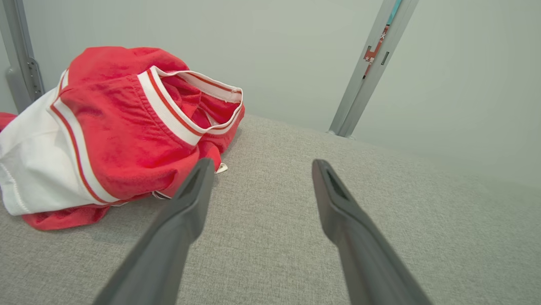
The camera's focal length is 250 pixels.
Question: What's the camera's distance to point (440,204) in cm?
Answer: 35.4

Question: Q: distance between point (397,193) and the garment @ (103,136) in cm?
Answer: 35.4

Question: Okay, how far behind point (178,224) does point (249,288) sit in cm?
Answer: 12.4

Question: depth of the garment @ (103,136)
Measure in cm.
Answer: 17.3

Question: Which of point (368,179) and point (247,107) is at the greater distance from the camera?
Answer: point (247,107)

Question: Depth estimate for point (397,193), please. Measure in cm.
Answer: 35.1

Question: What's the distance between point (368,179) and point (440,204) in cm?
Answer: 10.4

